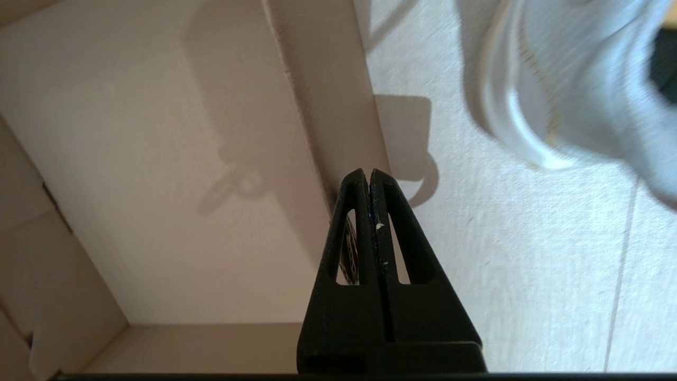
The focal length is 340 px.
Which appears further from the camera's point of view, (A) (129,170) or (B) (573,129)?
(A) (129,170)

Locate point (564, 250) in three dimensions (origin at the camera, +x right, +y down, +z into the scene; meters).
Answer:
(0.150, 0.040, 0.229)

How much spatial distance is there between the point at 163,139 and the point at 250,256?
0.377ft

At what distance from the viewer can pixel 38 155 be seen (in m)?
0.294

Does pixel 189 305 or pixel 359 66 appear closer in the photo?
pixel 359 66

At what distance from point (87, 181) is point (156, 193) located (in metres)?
0.068

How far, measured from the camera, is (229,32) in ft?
0.703

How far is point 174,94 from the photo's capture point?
0.792 feet

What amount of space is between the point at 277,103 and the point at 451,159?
0.120m

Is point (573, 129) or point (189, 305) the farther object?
point (189, 305)

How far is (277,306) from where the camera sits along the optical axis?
1.005 feet

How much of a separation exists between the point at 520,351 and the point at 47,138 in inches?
16.87

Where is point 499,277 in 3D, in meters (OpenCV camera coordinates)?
(0.117, 0.063, 0.252)

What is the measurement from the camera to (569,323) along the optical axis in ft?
0.830

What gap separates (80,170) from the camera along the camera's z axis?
0.292 metres

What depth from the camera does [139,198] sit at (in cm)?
29.0

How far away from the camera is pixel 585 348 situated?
26.0 cm
